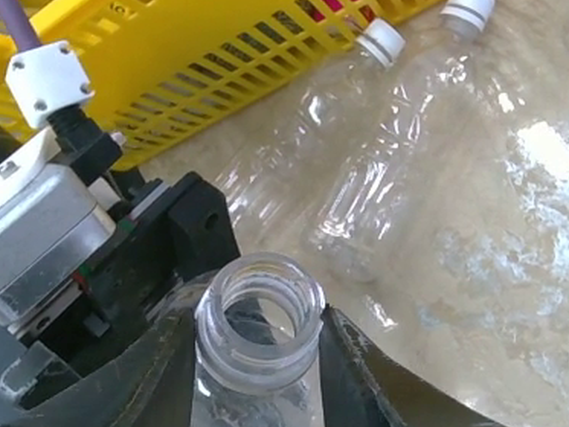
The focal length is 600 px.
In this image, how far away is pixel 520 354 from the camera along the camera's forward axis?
0.40 m

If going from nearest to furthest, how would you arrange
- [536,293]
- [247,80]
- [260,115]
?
[536,293]
[247,80]
[260,115]

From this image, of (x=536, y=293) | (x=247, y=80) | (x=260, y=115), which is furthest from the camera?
(x=260, y=115)

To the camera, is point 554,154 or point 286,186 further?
point 286,186

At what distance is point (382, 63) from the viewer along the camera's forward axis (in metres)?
0.45

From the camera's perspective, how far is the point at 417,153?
45.9cm

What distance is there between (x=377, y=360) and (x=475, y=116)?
1.219 feet

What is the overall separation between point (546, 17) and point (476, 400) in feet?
0.89

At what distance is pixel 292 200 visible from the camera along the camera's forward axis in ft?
1.65

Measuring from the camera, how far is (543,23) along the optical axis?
0.43 meters

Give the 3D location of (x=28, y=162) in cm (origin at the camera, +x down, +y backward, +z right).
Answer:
(-1.4, -16.6, -7.2)

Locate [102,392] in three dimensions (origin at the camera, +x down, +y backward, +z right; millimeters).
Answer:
(27, -87, -27)

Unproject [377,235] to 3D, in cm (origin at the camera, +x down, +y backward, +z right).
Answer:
(1.7, -46.3, 7.1)

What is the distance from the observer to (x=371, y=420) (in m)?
0.08

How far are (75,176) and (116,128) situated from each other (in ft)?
1.15

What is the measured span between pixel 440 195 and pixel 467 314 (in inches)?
3.47

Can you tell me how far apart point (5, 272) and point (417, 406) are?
4.83 inches

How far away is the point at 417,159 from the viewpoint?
0.46m

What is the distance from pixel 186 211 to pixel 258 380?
88 millimetres

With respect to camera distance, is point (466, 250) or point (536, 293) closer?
point (536, 293)

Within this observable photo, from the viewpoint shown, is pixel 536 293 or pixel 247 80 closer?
pixel 536 293

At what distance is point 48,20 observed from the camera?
332mm

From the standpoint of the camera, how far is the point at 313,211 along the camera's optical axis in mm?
494
